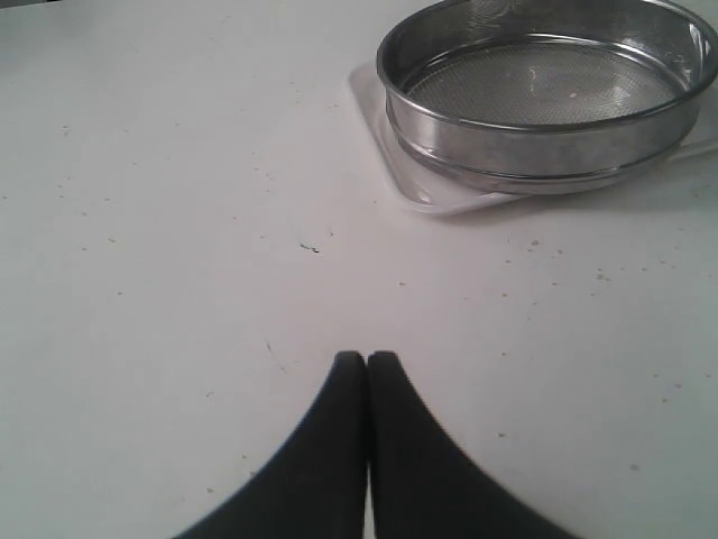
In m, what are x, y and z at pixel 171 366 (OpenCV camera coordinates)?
(-0.092, 0.060, 0.275)

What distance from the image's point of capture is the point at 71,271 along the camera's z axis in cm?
33.3

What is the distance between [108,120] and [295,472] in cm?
45.2

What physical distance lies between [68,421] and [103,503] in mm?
49

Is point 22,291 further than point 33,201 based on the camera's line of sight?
No

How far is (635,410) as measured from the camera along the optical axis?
23.5cm

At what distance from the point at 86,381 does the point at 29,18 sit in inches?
21.80

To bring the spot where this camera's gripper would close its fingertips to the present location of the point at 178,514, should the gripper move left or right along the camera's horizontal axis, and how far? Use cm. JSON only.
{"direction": "left", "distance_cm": 7.3}

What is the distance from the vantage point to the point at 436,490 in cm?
6.8

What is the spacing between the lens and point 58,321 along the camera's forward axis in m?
0.30

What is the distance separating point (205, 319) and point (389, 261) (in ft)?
0.35

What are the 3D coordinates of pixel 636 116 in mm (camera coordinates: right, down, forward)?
(141, -65, 281)

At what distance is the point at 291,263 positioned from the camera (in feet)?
1.05

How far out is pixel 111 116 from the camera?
1.515 ft

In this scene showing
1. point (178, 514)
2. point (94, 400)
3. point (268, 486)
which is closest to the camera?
point (268, 486)

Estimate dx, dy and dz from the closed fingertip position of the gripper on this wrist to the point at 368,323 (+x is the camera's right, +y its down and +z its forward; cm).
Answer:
(0.4, 0.9, 16.2)

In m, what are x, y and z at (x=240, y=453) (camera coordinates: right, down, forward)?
(-0.050, 0.089, 0.238)

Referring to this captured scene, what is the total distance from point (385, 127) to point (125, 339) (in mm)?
224

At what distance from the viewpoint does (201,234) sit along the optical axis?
0.35 m

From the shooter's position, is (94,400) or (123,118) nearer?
(94,400)

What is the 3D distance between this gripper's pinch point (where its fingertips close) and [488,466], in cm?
12.9

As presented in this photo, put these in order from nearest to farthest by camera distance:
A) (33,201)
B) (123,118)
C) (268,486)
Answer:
1. (268,486)
2. (33,201)
3. (123,118)

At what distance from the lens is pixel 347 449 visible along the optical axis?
0.259 feet

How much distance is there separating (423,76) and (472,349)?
0.25 m

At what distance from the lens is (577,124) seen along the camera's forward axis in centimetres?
28.1

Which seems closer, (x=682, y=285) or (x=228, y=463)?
(x=228, y=463)

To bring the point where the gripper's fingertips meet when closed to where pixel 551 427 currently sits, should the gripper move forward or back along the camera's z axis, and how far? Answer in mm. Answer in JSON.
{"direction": "forward", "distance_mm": 113}
